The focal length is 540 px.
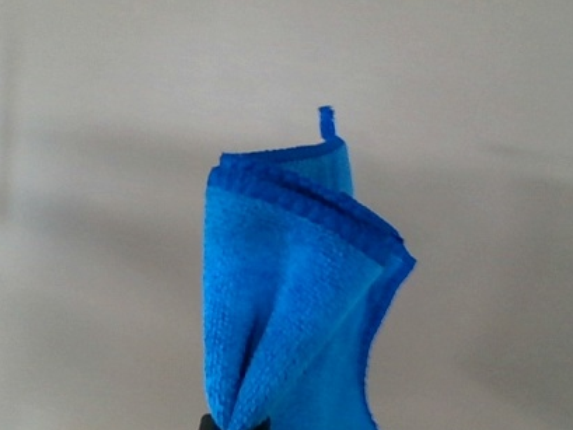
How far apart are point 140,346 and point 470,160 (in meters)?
0.38

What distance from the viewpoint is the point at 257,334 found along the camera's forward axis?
14.1 cm

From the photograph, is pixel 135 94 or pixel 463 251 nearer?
pixel 463 251

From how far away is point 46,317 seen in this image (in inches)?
25.47

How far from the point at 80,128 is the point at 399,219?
0.37m

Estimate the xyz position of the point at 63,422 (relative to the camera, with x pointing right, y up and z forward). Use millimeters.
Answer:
(-277, -258, 650)

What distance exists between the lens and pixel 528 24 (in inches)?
13.88

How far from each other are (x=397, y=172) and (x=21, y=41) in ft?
1.55

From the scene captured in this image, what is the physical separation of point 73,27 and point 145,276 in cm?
27.3

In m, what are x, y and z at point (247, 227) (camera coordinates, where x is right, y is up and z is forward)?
(-0.010, -0.003, 0.139)

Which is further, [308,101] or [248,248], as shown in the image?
[308,101]

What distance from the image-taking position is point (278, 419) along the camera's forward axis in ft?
0.48

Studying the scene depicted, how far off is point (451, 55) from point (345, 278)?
286 mm

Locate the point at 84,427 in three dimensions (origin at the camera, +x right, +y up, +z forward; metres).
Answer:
(-0.243, -0.256, 0.629)

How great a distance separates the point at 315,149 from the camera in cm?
15.9

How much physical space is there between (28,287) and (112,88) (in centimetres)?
28.4

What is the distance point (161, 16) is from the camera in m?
0.51

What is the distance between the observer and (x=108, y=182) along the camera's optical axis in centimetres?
56.6

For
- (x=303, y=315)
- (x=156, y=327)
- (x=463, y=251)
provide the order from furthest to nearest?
(x=156, y=327) → (x=463, y=251) → (x=303, y=315)

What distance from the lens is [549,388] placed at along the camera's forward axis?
363 mm

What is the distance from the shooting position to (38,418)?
2.221 ft

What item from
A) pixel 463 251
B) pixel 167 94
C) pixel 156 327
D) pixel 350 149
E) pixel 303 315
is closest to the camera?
pixel 303 315

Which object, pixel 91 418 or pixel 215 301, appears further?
pixel 91 418
